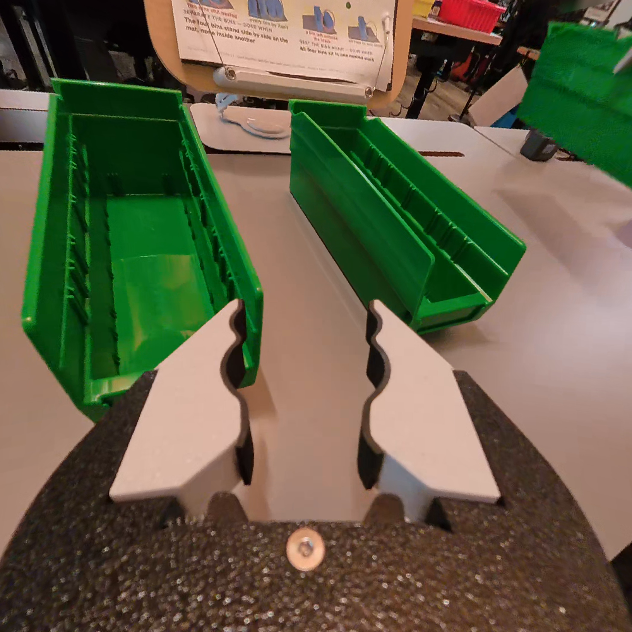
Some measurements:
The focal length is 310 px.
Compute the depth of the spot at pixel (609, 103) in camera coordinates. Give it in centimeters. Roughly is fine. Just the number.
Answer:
38
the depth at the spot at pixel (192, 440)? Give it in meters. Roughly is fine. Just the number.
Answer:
0.07
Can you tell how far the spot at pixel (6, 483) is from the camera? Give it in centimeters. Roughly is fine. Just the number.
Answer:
17
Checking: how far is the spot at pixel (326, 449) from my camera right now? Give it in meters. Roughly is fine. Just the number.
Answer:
0.22
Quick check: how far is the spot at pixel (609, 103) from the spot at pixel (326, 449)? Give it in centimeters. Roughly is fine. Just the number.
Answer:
49
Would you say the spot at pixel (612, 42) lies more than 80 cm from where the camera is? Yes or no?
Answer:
no
